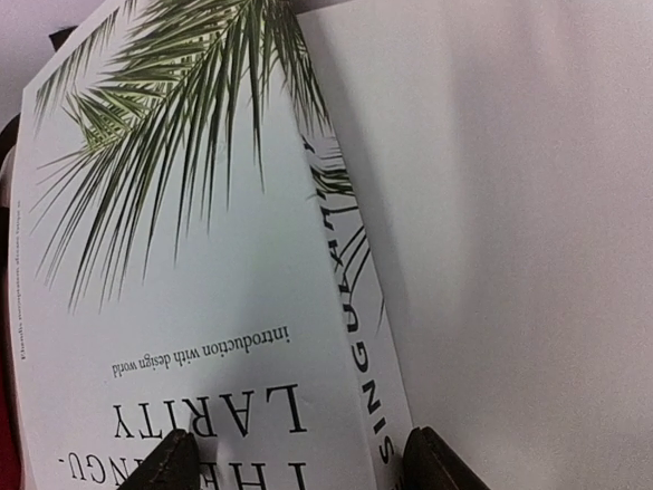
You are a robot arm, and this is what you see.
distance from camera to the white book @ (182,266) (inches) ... 4
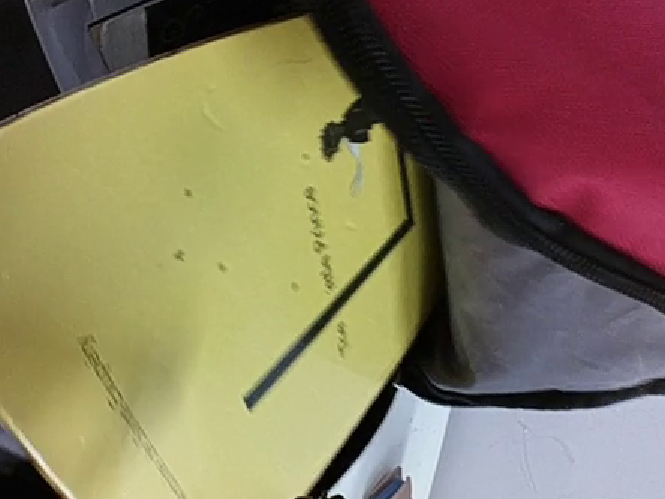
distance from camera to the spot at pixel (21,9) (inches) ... 6
